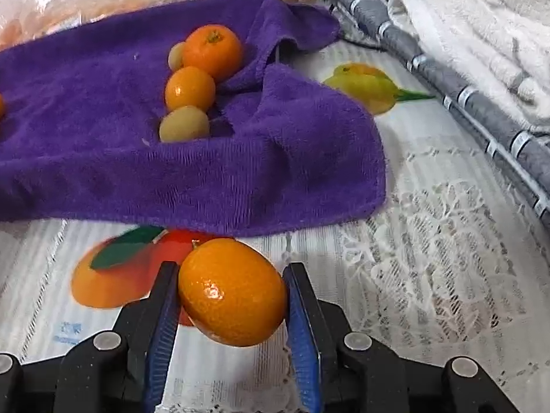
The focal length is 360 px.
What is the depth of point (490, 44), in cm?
15.6
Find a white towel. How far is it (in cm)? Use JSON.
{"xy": [526, 28], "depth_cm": 13.7}
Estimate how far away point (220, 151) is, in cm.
15.1
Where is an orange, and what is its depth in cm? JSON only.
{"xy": [232, 294], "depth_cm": 9.6}
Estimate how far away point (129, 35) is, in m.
0.315
